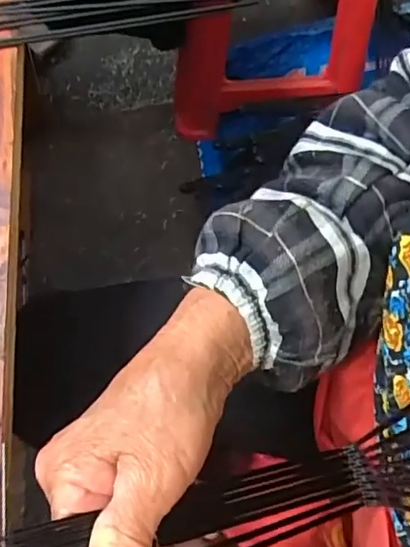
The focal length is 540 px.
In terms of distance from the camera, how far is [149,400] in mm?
224

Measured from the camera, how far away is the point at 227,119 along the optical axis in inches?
47.24

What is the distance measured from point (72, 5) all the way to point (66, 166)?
0.85 metres

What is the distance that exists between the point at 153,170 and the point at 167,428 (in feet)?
3.52

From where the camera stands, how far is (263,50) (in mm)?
1322

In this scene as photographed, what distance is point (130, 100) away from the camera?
4.244 ft

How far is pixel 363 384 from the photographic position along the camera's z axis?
1.152 feet

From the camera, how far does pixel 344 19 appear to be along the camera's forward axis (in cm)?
101.8

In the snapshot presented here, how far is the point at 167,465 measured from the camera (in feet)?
0.69

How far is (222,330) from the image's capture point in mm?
254

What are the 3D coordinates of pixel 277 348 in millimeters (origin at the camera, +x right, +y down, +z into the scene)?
(36, 39, 275)

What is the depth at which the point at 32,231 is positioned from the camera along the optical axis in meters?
1.19

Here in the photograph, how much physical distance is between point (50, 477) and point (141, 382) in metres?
0.06

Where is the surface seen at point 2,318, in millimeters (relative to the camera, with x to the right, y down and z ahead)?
(-118, 27, 303)

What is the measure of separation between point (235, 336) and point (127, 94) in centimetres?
118.7

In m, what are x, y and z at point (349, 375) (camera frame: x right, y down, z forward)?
(0.097, 0.071, 0.369)
